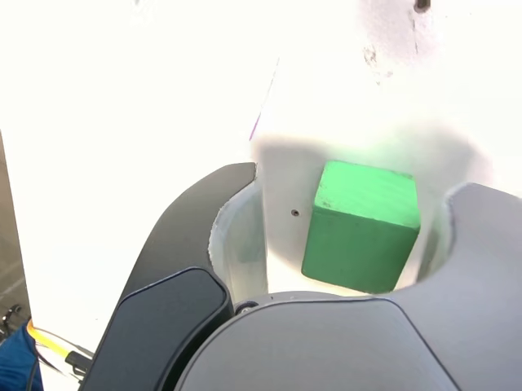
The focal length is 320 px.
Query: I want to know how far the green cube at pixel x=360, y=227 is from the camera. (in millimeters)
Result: 124mm.
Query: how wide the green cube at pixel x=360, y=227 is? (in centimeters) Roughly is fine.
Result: 4cm.
